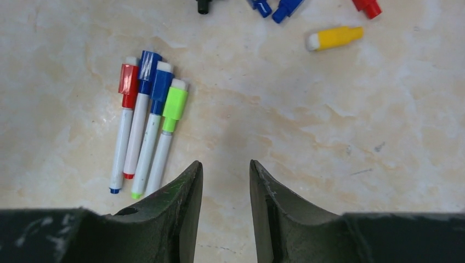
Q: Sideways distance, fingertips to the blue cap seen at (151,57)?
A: 2in to the left
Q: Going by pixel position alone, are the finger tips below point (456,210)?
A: no
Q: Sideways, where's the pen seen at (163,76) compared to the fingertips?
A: 2in to the left
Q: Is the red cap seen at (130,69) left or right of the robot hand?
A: left
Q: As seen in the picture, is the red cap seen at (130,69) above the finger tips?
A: yes
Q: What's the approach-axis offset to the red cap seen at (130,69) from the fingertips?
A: 3in
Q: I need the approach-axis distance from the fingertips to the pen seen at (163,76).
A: 3in
